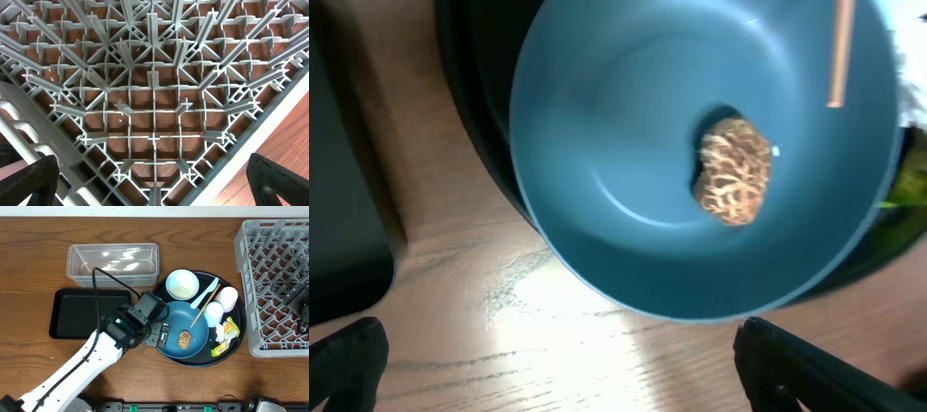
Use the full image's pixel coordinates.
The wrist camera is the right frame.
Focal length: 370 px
Fingertips: closer than 4in to the wooden stick near (842, 51)?
[1] Yes
[2] No

2

How far is the plate near (654, 172) from me, looking through this camera?
[1] 9.0in
[2] 2.9in
[3] 1.7in
[4] 5.1in

1

My fingers vs the plate near (654, 172): how far apart, left to right?
[1] left by 2.2in
[2] right by 2.2in

2

